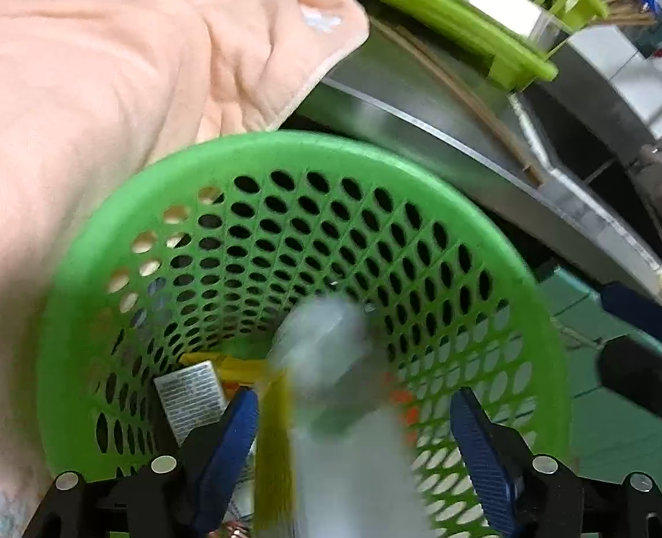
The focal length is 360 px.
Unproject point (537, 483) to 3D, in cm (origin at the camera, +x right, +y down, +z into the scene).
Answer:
(4.7, 4.9, 6.1)

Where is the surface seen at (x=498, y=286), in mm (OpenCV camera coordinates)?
(113, 10, 222)

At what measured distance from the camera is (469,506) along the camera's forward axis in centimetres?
16.8

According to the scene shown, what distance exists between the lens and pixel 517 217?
9.58 inches

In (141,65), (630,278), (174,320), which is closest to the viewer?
(141,65)

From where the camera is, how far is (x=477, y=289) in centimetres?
23.5

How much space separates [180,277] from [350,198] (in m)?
0.12

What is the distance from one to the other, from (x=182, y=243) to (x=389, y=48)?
236 mm

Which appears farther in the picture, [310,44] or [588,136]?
[588,136]

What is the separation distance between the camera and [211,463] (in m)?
0.08

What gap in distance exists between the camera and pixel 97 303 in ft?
0.41

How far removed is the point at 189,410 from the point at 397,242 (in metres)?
0.18

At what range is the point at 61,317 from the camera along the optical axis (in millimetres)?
103

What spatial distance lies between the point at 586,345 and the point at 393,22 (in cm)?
44.6

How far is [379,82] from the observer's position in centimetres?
21.9

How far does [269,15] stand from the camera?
0.20m

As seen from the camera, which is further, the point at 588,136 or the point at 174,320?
the point at 588,136

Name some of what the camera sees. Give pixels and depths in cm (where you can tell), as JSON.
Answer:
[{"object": "green perforated basket", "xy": [538, 345], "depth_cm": 19.6}, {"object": "clear plastic bottle", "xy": [346, 449]}]
